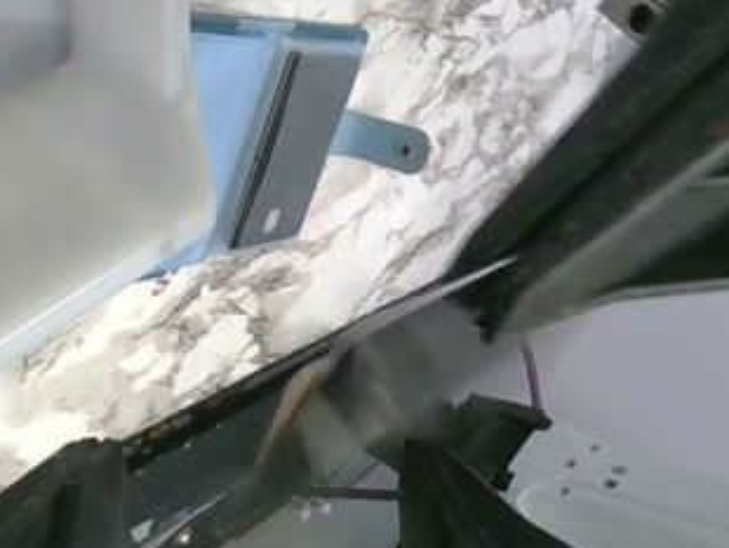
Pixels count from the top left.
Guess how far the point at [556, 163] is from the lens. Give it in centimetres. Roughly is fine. 13 cm.
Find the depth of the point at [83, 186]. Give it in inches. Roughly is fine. 9 in.
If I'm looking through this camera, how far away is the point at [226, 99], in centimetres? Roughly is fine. 34 cm.
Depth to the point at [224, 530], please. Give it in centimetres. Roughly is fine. 58 cm.
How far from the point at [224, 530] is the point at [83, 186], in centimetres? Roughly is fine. 40 cm.
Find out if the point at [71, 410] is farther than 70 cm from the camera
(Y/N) N.
